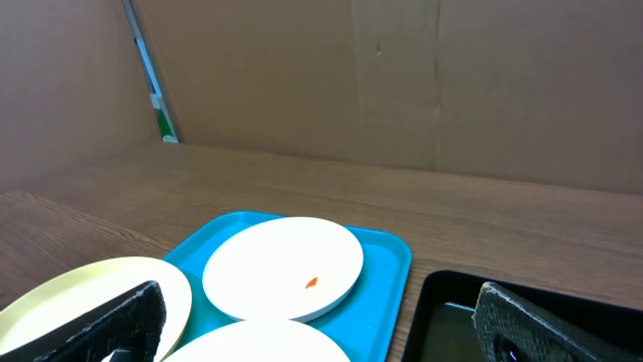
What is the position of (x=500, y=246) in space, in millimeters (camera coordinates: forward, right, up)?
(402, 226, -83)

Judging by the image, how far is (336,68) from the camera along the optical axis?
0.639m

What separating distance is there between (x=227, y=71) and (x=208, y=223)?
0.450 meters

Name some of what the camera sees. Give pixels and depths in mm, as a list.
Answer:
- tray (387, 261): 393 mm

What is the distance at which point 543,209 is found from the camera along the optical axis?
46.7 centimetres

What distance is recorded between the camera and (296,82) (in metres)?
0.702

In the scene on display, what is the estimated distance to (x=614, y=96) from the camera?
1.465ft

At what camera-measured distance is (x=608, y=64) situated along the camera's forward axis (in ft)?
1.434

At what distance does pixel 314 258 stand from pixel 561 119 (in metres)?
0.426

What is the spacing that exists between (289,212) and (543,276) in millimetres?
347

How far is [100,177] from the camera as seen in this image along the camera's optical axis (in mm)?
784

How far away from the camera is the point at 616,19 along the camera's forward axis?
416mm

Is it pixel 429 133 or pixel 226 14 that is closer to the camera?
pixel 429 133

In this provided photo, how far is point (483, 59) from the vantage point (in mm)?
508

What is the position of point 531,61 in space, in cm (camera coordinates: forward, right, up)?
(47.8, 31.6, 17.4)

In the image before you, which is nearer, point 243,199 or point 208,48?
point 243,199

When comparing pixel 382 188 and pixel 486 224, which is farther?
pixel 382 188

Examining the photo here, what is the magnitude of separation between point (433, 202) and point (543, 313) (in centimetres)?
46.5
